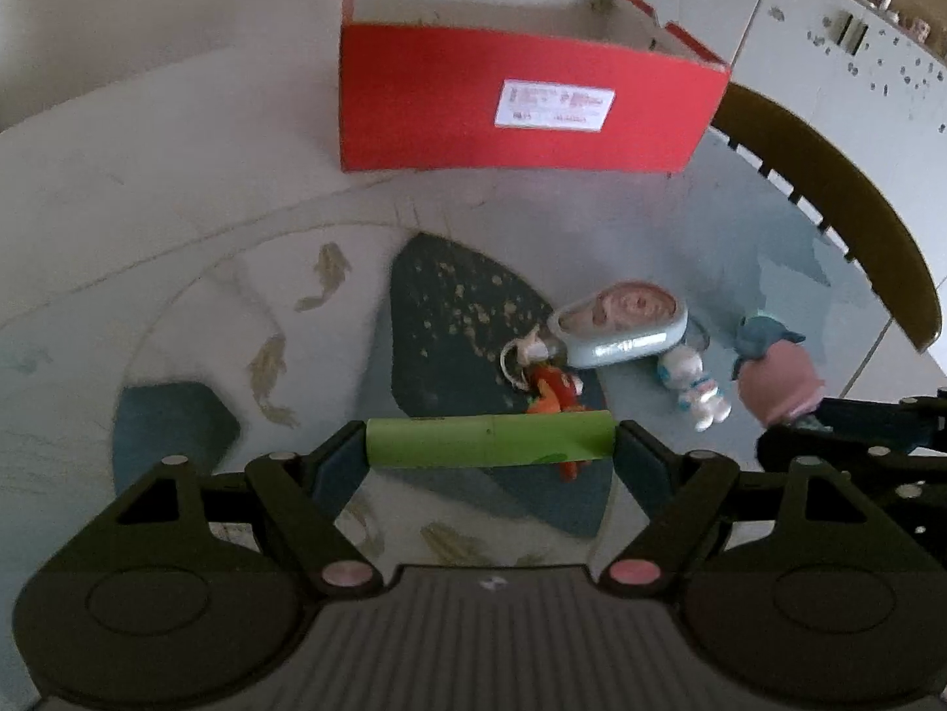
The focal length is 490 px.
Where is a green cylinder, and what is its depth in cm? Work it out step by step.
Location: (579, 435)
Edge pixels: (489, 415), (491, 466)
Size in the image = √((491 − 489)² + (466 − 415)²) = 51 px
Actual size ≈ 1.5 cm
Distance from the camera = focal length × actual size / size in the image = 490 × 1.5 / 51 = 14.4 cm
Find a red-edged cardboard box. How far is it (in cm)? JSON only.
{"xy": [469, 63], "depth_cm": 25.6}
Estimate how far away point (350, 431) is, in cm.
12.6
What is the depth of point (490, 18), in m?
0.418
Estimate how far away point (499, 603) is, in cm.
5.0
